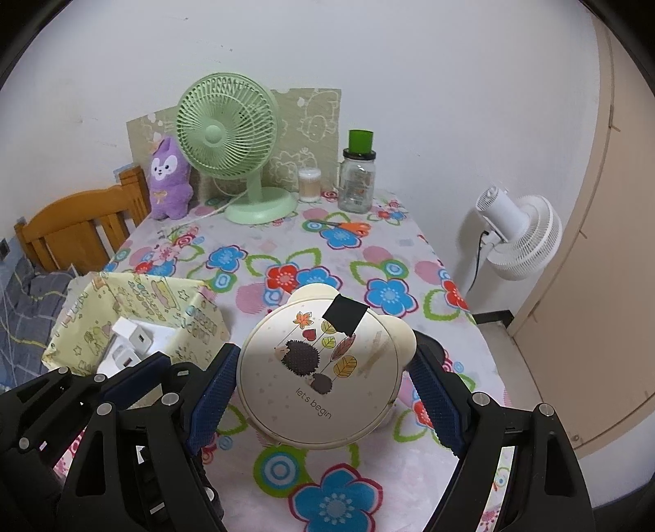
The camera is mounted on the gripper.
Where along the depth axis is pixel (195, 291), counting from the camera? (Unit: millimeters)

245

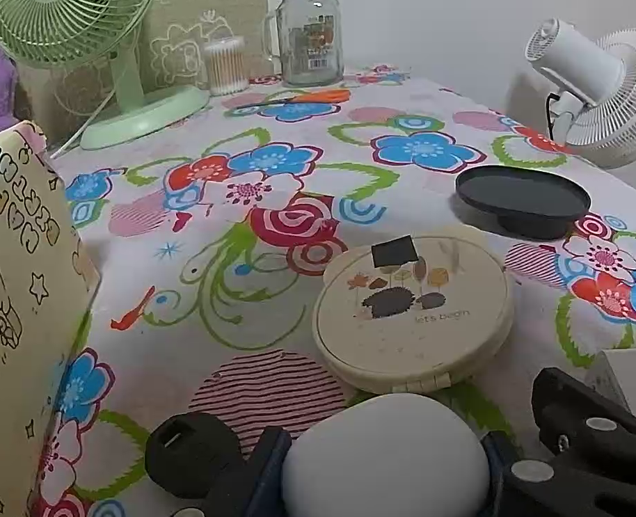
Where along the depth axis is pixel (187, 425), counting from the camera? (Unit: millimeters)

130

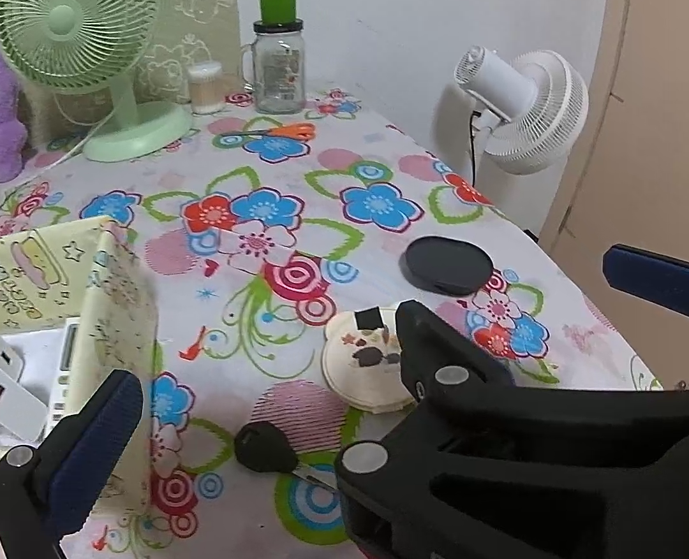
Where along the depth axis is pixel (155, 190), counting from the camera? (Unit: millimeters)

392

